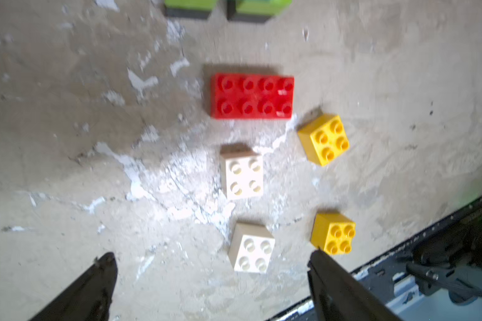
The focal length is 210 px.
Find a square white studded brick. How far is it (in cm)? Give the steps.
Position in the image: (254, 241)
Opposite edges: (231, 243), (271, 254)
Apparent span = √((271 − 231)² + (254 − 243)²) = 41 px
Physical span ≈ 3.6 cm
Distance = focal length × physical span / apparent span = 210 × 3.6 / 41 = 18.4 cm
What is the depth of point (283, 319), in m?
0.232
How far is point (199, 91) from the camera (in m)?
0.168
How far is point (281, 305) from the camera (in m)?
0.229
